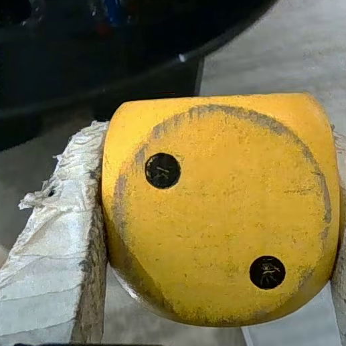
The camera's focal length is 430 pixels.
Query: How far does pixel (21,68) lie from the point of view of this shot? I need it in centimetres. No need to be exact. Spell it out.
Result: Forty-nine centimetres.
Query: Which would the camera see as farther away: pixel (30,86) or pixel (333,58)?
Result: Pixel (333,58).
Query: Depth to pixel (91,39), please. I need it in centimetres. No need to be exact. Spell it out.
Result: Fifty-two centimetres.
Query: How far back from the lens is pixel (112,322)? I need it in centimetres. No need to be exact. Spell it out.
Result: Seventy-two centimetres.
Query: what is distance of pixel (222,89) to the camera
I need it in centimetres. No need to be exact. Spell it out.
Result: One hundred ten centimetres.
